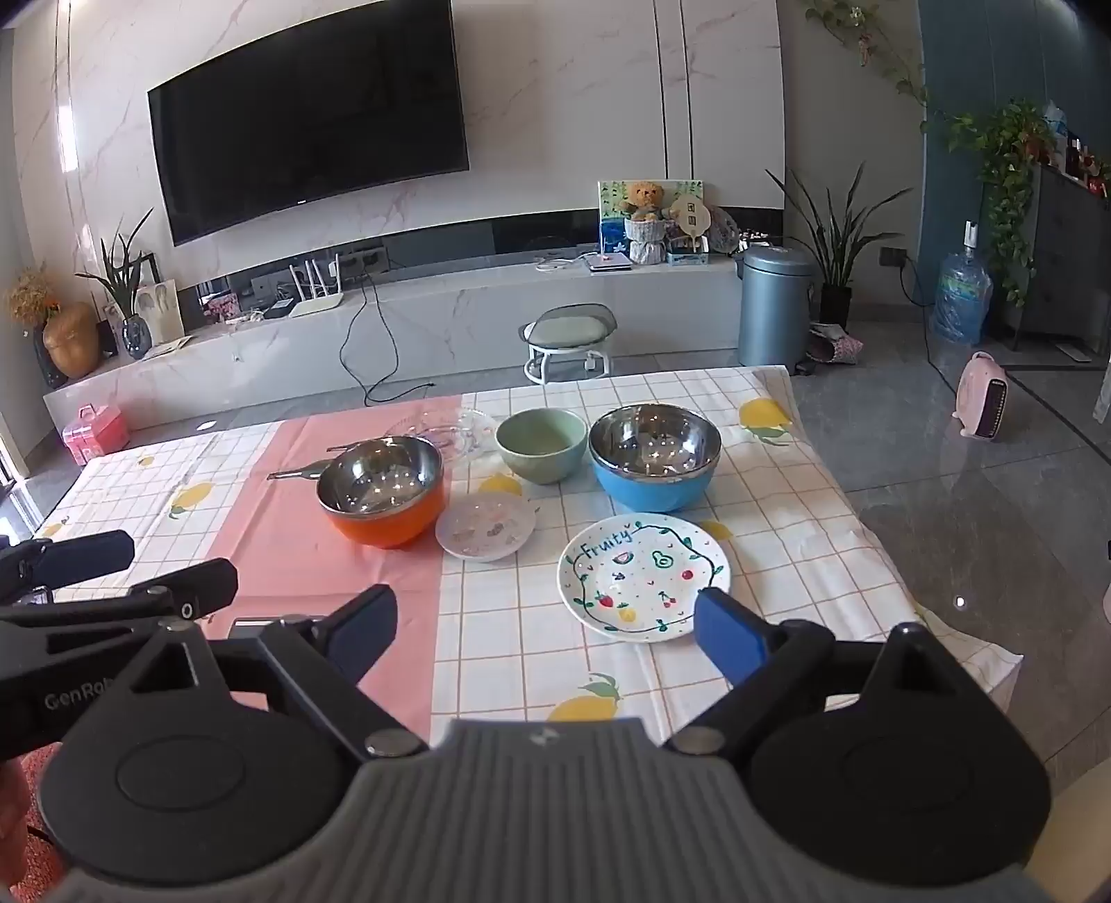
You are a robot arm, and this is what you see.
Question: To pick up the white plate at x=634, y=575, how wide is it across?
Answer: 14.2 centimeters

